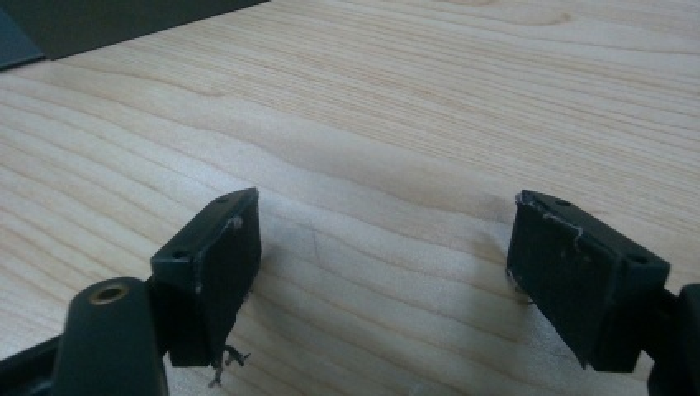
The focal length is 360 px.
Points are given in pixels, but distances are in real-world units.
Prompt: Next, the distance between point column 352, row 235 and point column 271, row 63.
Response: Around 8.1 centimeters

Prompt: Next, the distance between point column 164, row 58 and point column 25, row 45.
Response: Around 5.7 centimeters

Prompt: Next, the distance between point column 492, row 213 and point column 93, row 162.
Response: Around 13.3 centimeters

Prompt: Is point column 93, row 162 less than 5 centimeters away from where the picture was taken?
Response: No

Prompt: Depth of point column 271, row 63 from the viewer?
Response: Around 14.3 centimeters

